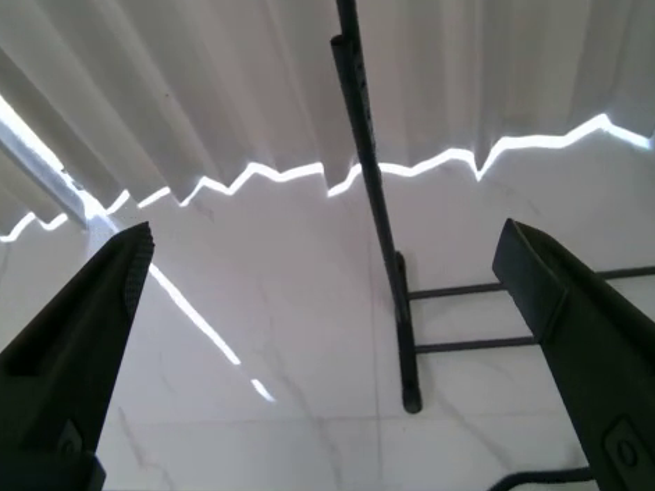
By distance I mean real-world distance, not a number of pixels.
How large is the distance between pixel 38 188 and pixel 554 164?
1626 mm

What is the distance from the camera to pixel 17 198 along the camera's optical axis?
150.3cm

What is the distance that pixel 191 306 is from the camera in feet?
4.091

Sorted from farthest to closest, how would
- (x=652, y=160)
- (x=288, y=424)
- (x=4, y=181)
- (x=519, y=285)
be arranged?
(x=4, y=181) → (x=652, y=160) → (x=288, y=424) → (x=519, y=285)

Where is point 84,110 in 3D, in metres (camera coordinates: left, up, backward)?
(0.705, 0.391, -1.247)

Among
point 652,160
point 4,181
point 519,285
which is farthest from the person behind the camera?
point 4,181

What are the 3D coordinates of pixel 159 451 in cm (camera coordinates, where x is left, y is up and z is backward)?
(39.7, -48.7, -102.5)

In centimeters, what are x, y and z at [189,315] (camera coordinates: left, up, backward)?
(38.6, -19.6, -123.2)

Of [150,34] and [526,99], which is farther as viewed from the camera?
[526,99]

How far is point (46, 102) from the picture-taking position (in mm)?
1222

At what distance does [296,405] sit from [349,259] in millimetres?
407

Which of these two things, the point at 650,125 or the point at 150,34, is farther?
the point at 650,125

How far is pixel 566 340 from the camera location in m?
0.186

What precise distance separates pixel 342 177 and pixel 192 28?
591mm

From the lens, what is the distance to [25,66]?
3.676ft

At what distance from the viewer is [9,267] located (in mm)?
1492

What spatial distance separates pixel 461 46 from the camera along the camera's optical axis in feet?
3.730

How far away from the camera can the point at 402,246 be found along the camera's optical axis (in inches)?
48.03

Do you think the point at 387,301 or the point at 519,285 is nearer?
the point at 519,285

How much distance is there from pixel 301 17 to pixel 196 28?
25.8cm

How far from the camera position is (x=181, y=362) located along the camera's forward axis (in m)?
1.152

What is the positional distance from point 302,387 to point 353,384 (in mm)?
120

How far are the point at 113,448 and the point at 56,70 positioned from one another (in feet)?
3.249
